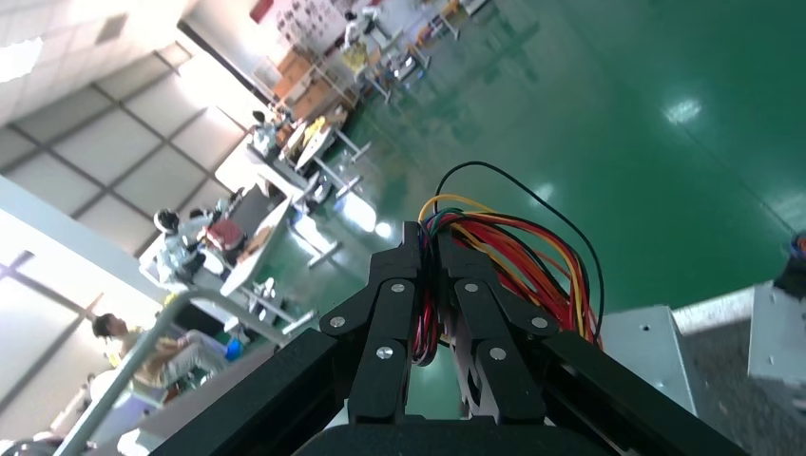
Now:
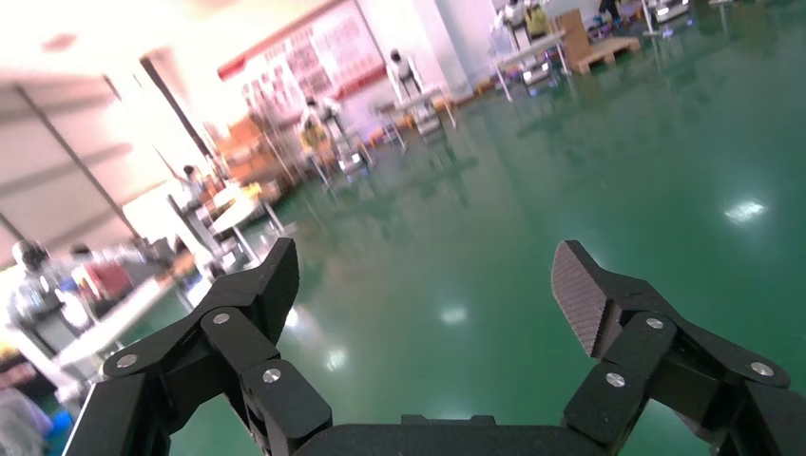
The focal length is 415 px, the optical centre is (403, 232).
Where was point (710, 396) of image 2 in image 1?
on the gripper
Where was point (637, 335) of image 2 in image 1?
on the gripper
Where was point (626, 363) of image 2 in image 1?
on the gripper
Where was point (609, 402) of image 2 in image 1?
on the gripper
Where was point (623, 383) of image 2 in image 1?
on the gripper
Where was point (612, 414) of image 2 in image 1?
on the gripper
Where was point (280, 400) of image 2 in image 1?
on the gripper
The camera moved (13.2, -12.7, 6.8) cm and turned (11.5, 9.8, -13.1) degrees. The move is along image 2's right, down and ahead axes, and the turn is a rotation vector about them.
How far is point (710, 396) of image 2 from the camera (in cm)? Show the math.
Match in image 1: it moves with the camera, so can't triangulate
Depth by eye ≈ 9.8 cm
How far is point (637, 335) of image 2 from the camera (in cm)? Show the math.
Match in image 1: it moves with the camera, so can't triangulate
Depth by eye ≈ 10.0 cm
